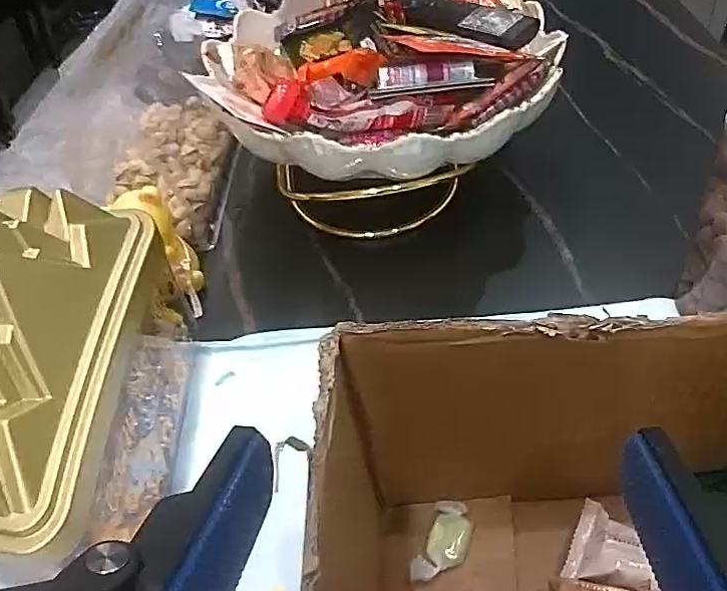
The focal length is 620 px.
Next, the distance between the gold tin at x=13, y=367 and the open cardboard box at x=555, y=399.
I'd say 230 millimetres.
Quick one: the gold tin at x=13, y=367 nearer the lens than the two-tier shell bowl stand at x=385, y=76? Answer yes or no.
Yes.
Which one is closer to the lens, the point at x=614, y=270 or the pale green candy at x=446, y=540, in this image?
The pale green candy at x=446, y=540.
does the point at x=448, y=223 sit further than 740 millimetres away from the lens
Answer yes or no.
No.
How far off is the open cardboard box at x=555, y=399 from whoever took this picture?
The camera is 228 millimetres from the open cardboard box at x=555, y=399.
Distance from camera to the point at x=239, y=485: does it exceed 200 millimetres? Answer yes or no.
No.
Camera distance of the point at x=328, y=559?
The camera is 168 millimetres from the point at x=328, y=559.
